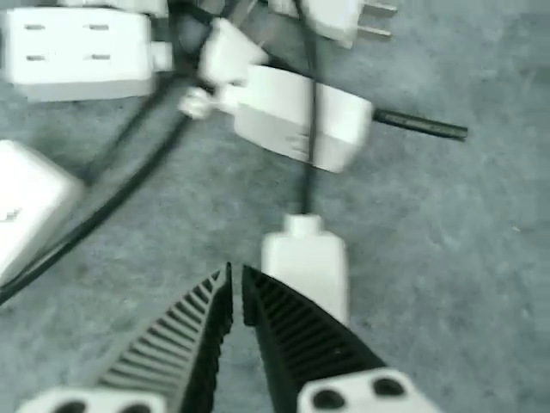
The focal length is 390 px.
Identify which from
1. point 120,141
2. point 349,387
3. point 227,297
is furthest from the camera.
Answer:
point 120,141

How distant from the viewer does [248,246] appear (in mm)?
169

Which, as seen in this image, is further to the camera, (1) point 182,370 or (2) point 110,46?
(2) point 110,46

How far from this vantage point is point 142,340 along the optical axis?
0.291ft

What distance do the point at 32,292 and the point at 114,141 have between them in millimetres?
71

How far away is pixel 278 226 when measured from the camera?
0.169 metres

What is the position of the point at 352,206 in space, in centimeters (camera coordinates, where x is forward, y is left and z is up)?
(17.1, -3.8, -0.1)

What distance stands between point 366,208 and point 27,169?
135 mm

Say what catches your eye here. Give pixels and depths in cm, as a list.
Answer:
- tilted block [296, 120]: 15.3 cm

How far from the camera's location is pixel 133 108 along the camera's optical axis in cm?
16.2

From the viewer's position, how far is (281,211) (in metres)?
0.169

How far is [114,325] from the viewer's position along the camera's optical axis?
0.166 metres

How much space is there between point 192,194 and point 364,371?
0.106 metres

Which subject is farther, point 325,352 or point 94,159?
point 94,159

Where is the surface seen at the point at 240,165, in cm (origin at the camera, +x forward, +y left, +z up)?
(16.6, 1.1, 1.6)

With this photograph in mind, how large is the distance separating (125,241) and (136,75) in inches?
2.63

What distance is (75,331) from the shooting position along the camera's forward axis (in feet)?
0.541

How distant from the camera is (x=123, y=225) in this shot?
163 mm
